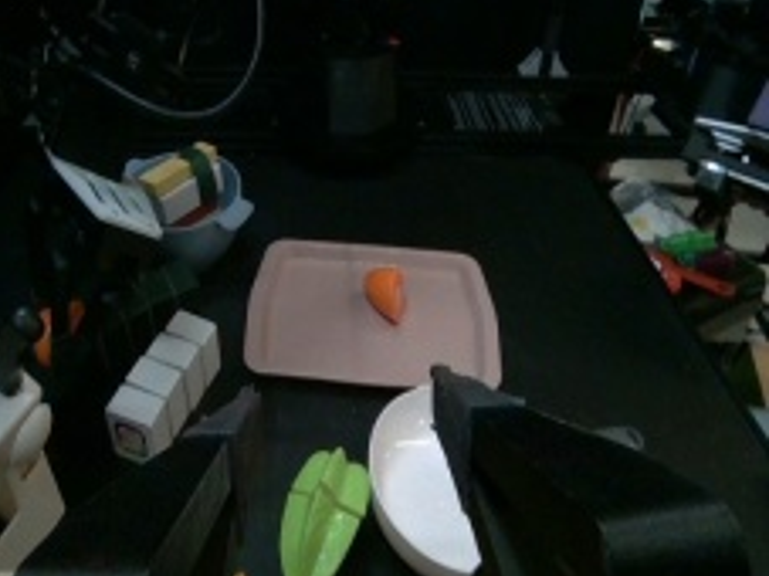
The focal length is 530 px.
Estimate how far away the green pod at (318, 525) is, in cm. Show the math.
Actual size ~ 4.4 cm
Edges: (287, 509), (350, 541)
Size in the image = sqrt((350 - 287)**2 + (541 - 509)**2) = 71 px
Depth = focal length * actual size / size in the image = 530 * 4.4 / 71 = 32.8 cm
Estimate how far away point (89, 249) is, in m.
0.354
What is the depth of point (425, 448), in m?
0.417
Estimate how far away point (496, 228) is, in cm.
63.7
